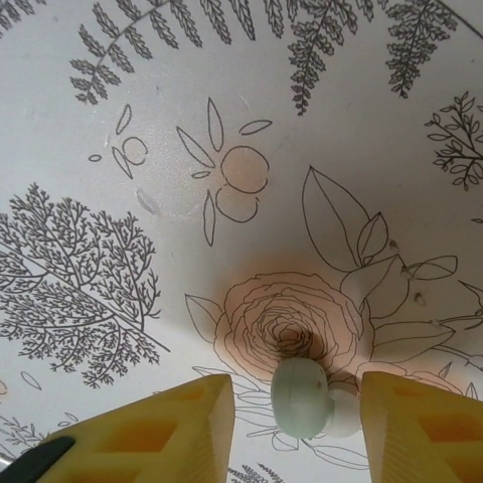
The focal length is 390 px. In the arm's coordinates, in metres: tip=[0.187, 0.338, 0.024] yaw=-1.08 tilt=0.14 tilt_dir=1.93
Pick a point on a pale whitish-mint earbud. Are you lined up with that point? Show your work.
Pale whitish-mint earbud: at (308, 410)
Where the gripper would land: (298, 383)
Error right in the picture ≈ 0.003 m
Error up in the picture ≈ -0.006 m
Picture right, in the arm's axes = (cos(yaw), sin(yaw)) = (cos(-1.08), sin(-1.08)) = (0.471, -0.882)
Picture up, in the arm's axes = (-sin(yaw), cos(yaw)) = (0.882, 0.471)
Move = error right * picture right + error up * picture up = 0.003 * (0.471, -0.882) + (-0.006) * (0.882, 0.471) = (-0.004, -0.005) m
Target = tip + move = (0.187, 0.338) + (-0.004, -0.005) = (0.183, 0.333) m
Length of the move = sqrt((-0.004)^2 + (-0.005)^2) = 0.006 m
Lined up (within 0.02 m)? 0.006 < 0.02, so yes
